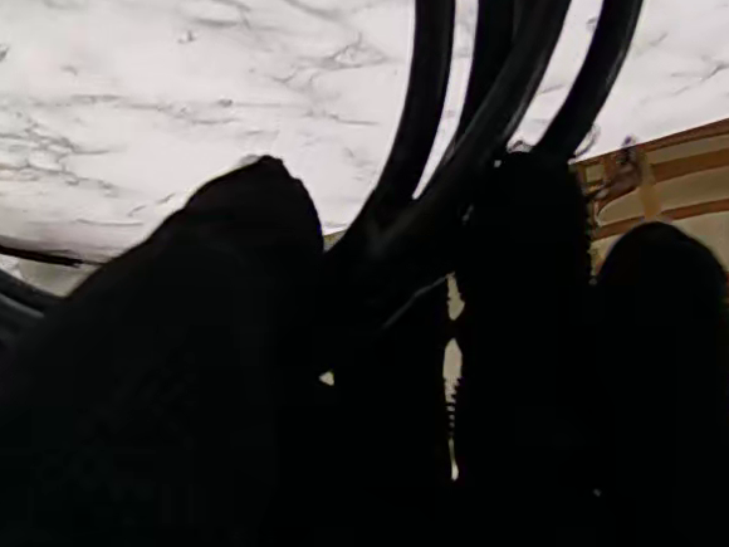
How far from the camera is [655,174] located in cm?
59.2

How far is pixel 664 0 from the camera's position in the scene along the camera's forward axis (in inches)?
9.43

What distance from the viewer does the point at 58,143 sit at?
312 millimetres

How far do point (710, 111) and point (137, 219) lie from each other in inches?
13.08

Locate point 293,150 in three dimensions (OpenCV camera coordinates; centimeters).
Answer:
(-3.5, -6.1, 34.5)

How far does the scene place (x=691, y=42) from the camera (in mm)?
273

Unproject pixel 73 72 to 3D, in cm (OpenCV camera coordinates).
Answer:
(-10.5, -7.3, 25.2)

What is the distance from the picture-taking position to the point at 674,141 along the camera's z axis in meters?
0.597

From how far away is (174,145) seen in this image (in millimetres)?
325

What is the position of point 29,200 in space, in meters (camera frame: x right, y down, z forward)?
(-0.183, -0.040, 0.379)

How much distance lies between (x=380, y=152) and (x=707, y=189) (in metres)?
0.341

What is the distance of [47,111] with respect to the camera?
10.98 inches

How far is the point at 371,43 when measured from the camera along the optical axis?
0.251 meters

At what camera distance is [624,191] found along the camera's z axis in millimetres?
599
